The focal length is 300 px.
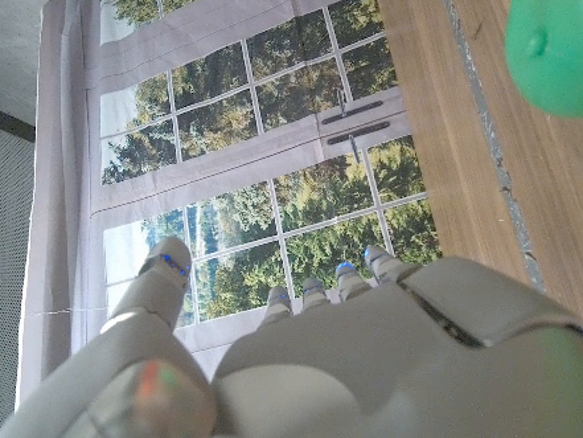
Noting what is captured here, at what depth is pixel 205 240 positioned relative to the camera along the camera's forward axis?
2.028ft

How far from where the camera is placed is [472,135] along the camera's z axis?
321 millimetres

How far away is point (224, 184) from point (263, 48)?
0.30 m

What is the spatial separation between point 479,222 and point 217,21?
0.71 meters

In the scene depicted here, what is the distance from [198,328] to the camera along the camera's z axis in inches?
22.70

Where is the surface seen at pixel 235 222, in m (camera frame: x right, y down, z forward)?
(-0.111, 0.009, 0.611)

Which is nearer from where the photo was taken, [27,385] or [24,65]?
[27,385]

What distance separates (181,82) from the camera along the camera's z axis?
728 millimetres

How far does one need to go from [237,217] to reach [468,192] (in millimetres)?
417

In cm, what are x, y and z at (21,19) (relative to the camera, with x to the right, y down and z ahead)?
(-81.9, -55.8, 97.2)

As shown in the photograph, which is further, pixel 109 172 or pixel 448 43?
pixel 109 172

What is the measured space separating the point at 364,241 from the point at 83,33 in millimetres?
893

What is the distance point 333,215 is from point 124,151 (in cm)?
51.3

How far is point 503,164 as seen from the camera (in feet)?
0.89

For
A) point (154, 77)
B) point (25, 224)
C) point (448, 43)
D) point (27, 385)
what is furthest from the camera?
point (25, 224)

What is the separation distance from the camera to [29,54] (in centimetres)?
108.2

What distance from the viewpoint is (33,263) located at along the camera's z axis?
26.37 inches

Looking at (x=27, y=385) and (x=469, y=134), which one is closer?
(x=469, y=134)

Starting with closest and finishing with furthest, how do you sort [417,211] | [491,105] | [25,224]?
1. [491,105]
2. [417,211]
3. [25,224]

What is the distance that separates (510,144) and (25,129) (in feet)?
5.76

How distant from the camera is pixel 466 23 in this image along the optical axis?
294mm

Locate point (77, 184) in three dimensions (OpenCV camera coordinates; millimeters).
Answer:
(-499, -72, 722)

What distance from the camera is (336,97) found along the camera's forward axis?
0.62 meters
